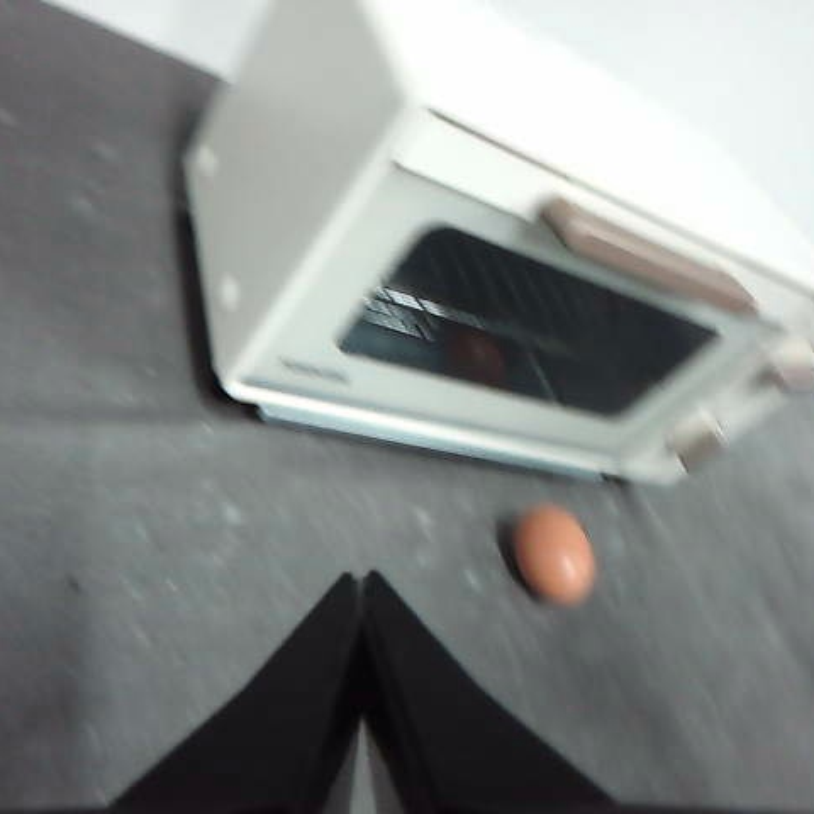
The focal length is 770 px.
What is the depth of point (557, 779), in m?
0.067
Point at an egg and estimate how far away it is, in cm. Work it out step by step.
Pixel: (557, 555)
Endpoints: (531, 510), (577, 603)
Size in the image = sqrt((577 - 531)**2 + (603 - 510)**2) = 104 px
Physical size ~ 5.8 cm
Depth = focal length * physical size / size in the image = 770 * 5.8 / 104 = 42.9 cm
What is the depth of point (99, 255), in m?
0.449
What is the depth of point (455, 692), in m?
0.082
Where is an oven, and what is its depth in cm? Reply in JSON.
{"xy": [301, 206], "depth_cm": 34.2}
